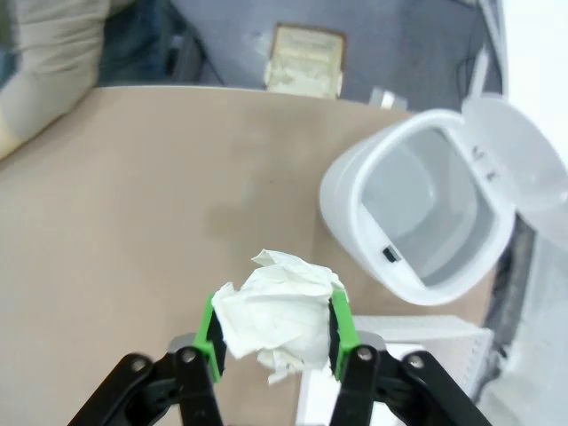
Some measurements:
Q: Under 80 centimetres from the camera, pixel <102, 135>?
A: Yes
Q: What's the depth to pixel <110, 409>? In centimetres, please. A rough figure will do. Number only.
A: 7
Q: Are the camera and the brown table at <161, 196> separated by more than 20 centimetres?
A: Yes
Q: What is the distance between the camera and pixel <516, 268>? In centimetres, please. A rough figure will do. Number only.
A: 133
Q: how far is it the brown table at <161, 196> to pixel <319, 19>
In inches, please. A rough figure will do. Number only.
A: 47
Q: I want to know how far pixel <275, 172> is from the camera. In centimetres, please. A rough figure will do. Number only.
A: 34
